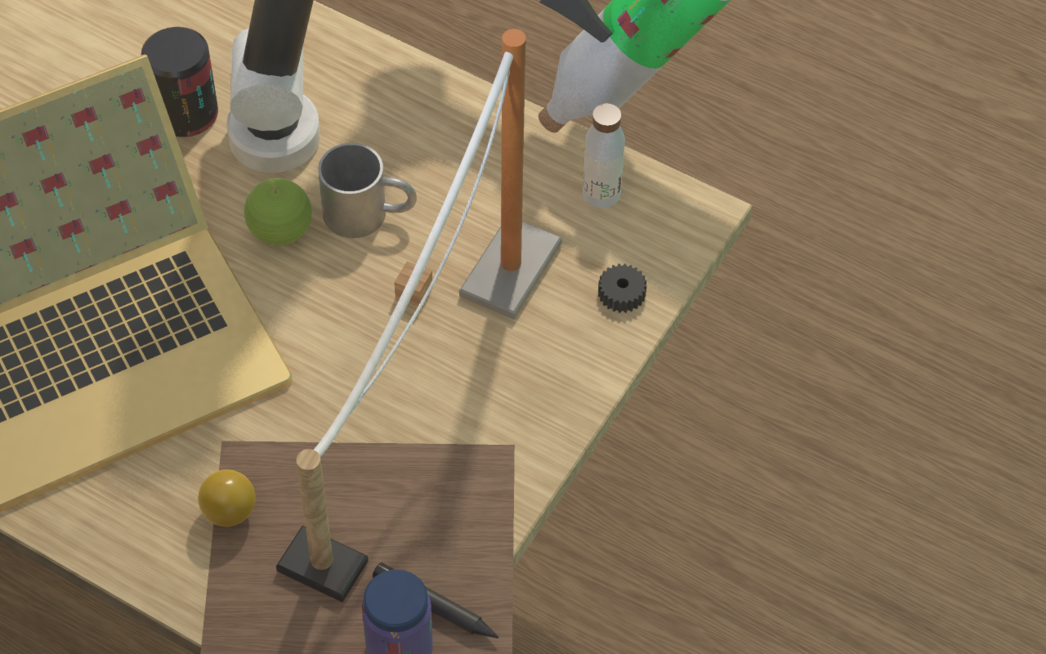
- Please compute the straight-line distance between the jar near x=397, y=615 and the gear near x=622, y=288.
- 1.6 feet
- Please compute the straight-line distance between the bottle near x=604, y=158 and the spot at pixel x=282, y=80.
- 1.2 feet
- Please compute the straight-line distance between the spot at pixel x=766, y=97 and the mug near x=357, y=190.
- 3.7 feet
- Please compute the straight-line distance between the spot at pixel x=620, y=275 and the spot at pixel x=208, y=59.
- 1.7 feet
- Please compute the straight-line distance between the spot at pixel x=331, y=0 and the spot at pixel x=960, y=87.
- 3.2 feet
- Looking at this photo, is the bottle near x=604, y=158 farther from the camera than the jar near x=397, y=615?
- yes
